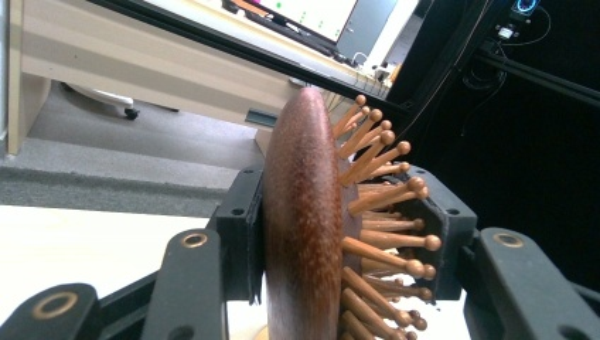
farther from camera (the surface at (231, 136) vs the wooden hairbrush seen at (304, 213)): surface at (231, 136)
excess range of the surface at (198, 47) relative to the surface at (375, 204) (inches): 41.4
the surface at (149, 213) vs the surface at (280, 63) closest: surface at (280, 63)
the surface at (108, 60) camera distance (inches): 42.2
